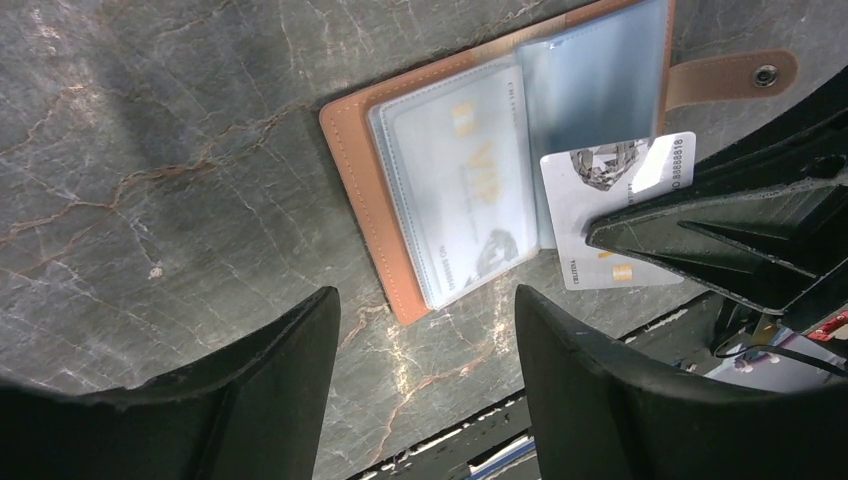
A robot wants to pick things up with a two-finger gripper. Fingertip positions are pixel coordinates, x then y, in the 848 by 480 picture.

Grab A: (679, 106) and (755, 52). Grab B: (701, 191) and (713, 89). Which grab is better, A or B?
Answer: A

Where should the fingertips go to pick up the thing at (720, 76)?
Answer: [[702, 116], [738, 28]]

